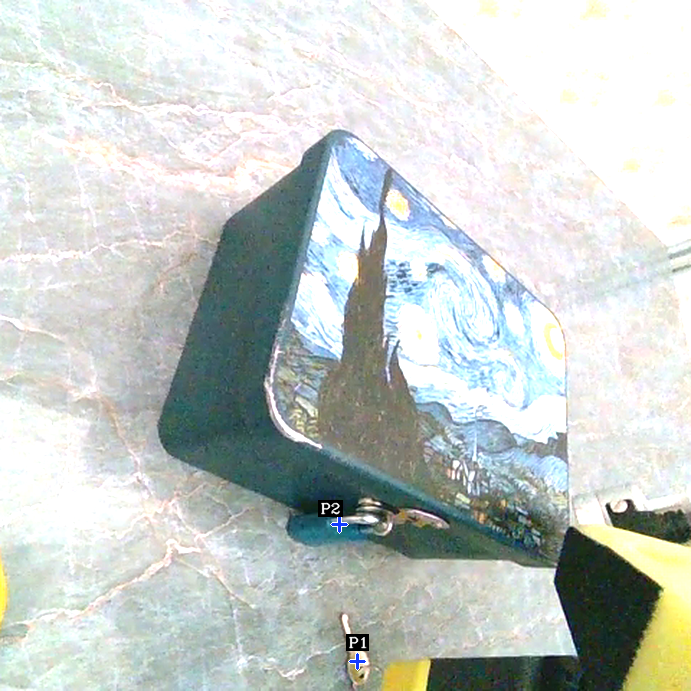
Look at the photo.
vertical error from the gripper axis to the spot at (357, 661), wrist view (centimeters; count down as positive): 16.3
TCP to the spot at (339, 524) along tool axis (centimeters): 10.6
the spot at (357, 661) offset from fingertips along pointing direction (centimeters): 9.6
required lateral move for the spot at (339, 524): right
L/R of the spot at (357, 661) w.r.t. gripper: right
